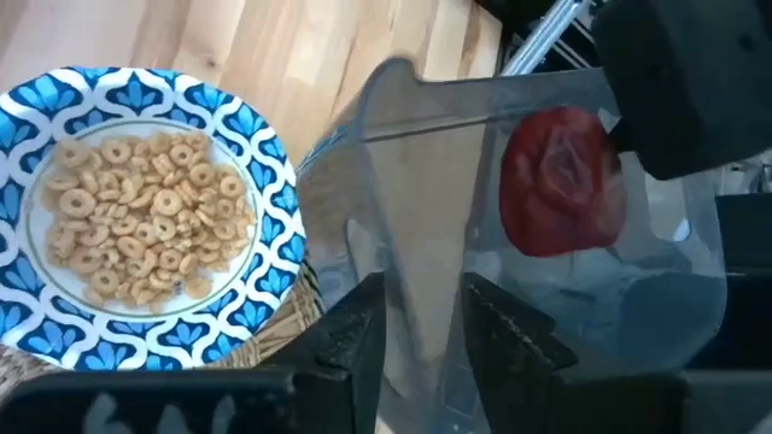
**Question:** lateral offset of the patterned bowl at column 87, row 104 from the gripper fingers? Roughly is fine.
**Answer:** 179 mm left

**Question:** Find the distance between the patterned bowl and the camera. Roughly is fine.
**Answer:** 215 mm

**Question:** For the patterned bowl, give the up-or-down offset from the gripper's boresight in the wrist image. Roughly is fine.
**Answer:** 43 mm up

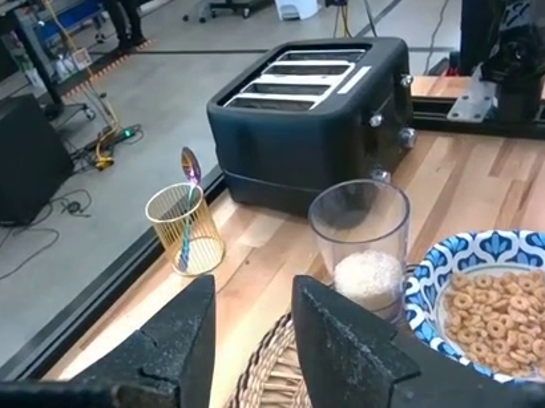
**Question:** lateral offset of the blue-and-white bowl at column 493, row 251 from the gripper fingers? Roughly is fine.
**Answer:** 276 mm right

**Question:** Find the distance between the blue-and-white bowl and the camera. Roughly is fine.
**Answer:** 440 mm

